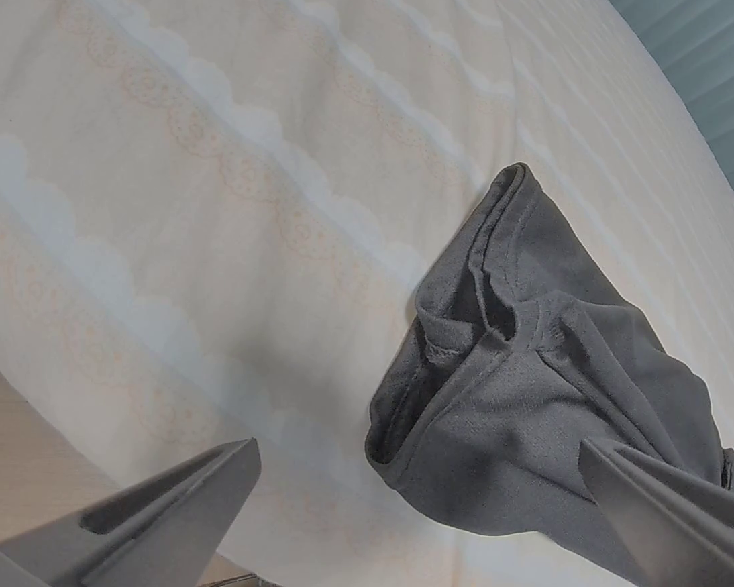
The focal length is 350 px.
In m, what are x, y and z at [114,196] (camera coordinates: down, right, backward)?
(-0.031, -0.085, -0.101)

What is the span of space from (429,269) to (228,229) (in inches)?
3.19

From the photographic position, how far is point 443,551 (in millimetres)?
119

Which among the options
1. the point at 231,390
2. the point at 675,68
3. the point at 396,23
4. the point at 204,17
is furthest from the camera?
the point at 675,68

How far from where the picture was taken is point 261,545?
0.341ft

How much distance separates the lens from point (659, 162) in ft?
1.184

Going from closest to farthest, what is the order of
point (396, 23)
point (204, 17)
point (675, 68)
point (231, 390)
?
point (231, 390), point (204, 17), point (396, 23), point (675, 68)

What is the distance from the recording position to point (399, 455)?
0.103m

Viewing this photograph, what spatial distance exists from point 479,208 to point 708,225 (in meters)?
0.620

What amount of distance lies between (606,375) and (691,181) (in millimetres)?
636

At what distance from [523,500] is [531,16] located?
1.440 feet

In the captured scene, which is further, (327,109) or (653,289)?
(653,289)

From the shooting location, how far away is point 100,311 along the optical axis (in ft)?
0.312

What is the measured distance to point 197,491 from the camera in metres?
0.069

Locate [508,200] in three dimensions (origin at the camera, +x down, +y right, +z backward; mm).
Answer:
(-44, 66, -153)

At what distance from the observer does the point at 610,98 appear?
0.327 meters

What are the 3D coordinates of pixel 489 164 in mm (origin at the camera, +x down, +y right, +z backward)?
(-73, 68, -181)

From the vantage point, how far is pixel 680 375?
7.66 inches

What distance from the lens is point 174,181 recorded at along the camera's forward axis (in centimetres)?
11.0

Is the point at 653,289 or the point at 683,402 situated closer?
the point at 683,402

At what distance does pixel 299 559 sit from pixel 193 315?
0.092 m

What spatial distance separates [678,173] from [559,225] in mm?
489
